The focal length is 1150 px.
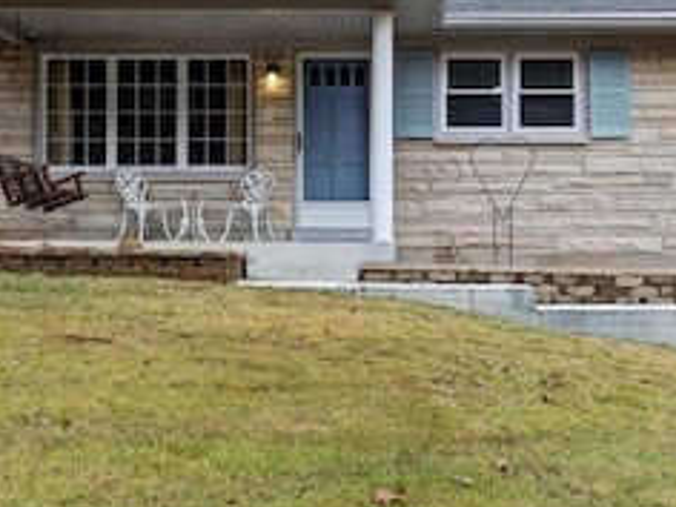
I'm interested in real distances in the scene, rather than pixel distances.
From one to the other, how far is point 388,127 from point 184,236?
8.70ft

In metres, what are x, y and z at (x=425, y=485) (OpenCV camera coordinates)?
(0.35, 0.93, 4.59)

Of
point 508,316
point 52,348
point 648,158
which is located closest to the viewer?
point 52,348

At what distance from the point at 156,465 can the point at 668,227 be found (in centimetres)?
865

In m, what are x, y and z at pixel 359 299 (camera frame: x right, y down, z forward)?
(0.17, 0.36, 8.94)

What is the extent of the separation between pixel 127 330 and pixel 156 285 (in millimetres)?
1890

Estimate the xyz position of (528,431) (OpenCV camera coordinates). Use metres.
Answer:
(0.93, 0.86, 5.53)

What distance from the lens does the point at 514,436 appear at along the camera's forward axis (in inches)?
213

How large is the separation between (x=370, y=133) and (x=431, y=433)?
6.96 meters

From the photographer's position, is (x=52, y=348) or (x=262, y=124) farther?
(x=262, y=124)

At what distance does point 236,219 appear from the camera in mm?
12448

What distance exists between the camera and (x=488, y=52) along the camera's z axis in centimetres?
1226

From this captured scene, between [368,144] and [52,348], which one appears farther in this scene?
[368,144]

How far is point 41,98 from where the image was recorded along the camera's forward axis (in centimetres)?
1257

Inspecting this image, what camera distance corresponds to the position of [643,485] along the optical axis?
4922 millimetres

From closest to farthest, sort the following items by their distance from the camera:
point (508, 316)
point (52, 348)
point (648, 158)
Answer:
point (52, 348)
point (508, 316)
point (648, 158)

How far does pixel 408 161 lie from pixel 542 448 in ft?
23.8

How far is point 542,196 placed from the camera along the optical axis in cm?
1216

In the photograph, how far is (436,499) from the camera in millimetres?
4434

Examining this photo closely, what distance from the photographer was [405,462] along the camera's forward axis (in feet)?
16.0

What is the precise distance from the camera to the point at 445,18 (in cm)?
1180

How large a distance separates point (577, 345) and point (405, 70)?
5.19 meters

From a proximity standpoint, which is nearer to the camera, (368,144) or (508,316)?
(508,316)
